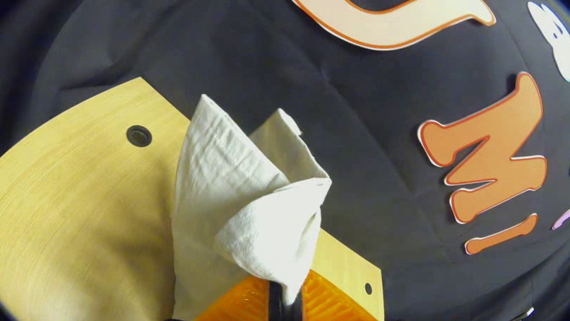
Please give distance of pixel (x=157, y=192) from pixel (x=164, y=293).
[A] 18 inches [B] 9 inches
B

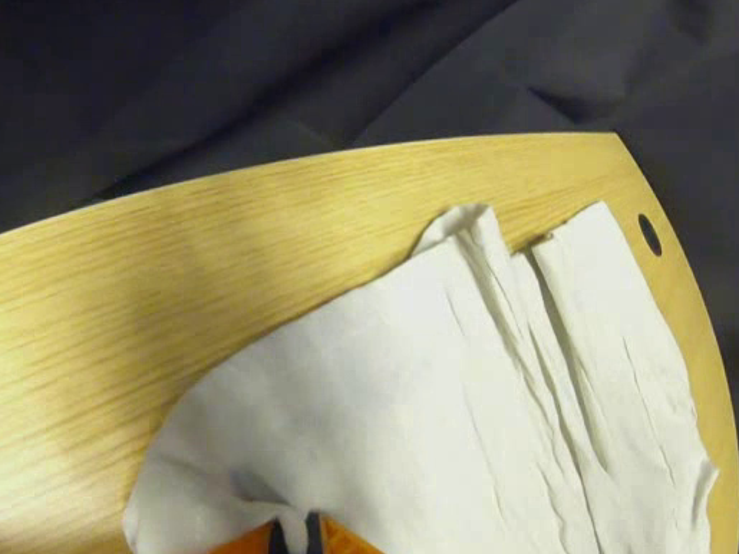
Please give distance of the table at (x=12, y=382) from the trousers at (x=471, y=411).
[A] 7 inches [B] 16 inches
A

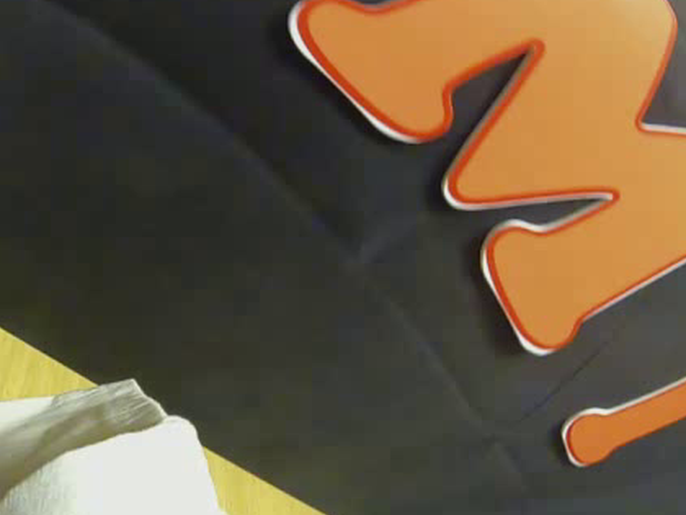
Please give distance of pixel (x=392, y=494) from pixel (x=448, y=470).
[A] 4 inches [B] 2 inches
A

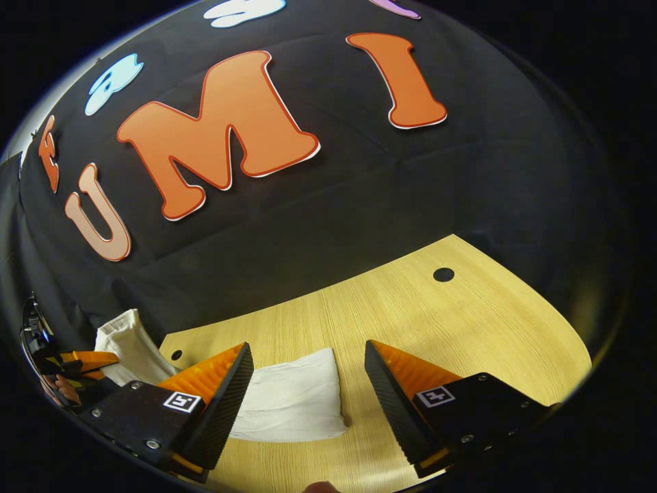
Please give distance of the booth wall at (x=343, y=198) from the table at (x=411, y=308).
[A] 12 inches [B] 6 inches
A

